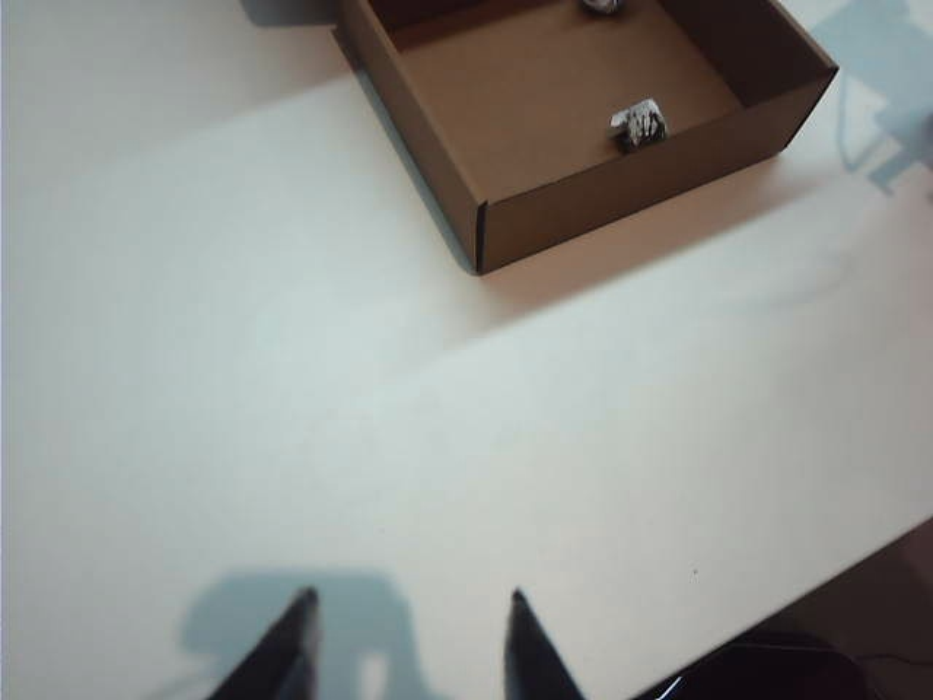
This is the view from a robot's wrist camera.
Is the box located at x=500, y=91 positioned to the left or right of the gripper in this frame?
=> Right.
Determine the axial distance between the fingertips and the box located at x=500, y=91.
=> Around 37 cm.
